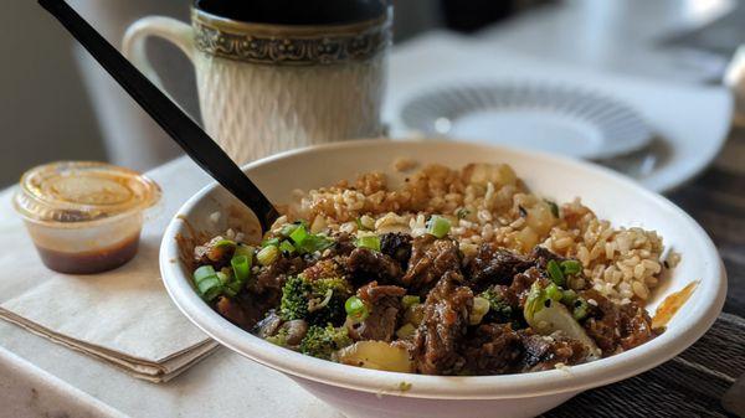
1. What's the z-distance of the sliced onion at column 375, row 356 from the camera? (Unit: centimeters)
39.1
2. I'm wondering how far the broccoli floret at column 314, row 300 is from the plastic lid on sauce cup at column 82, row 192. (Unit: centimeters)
13.8
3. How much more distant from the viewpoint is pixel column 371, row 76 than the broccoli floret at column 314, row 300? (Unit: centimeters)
13.3
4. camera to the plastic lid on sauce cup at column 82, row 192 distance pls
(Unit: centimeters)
49.7
